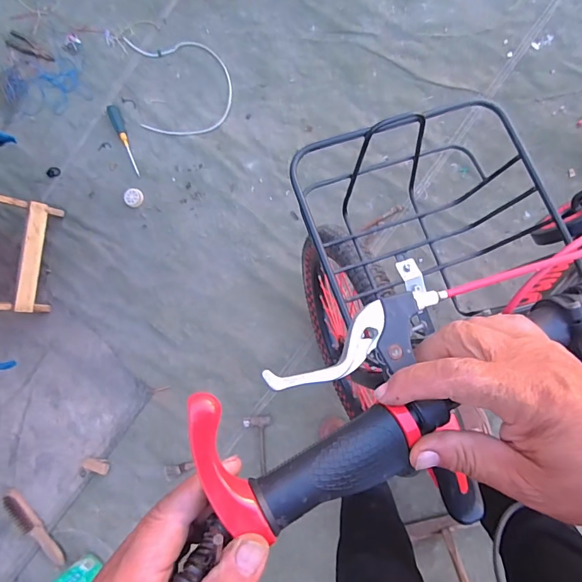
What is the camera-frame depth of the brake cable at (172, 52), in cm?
114.7
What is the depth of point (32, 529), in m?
1.165
